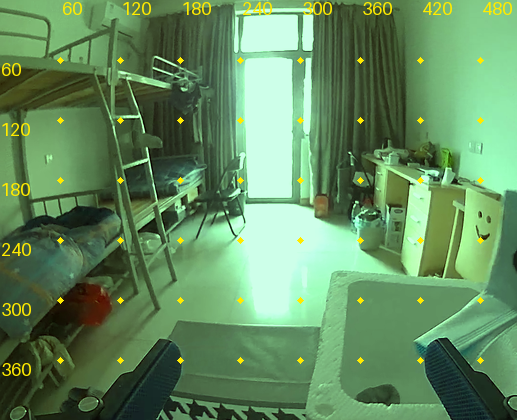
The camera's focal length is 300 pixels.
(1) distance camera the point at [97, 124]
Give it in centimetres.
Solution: 278 cm
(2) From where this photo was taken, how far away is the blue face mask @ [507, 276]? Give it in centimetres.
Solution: 14 cm
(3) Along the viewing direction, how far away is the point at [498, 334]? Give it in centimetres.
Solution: 13 cm
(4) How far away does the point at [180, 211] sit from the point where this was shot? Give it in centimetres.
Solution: 308 cm
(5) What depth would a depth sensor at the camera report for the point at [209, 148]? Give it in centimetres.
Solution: 357 cm
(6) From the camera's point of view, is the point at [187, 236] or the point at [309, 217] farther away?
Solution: the point at [309, 217]
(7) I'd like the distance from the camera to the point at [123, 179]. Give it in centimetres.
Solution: 151 cm
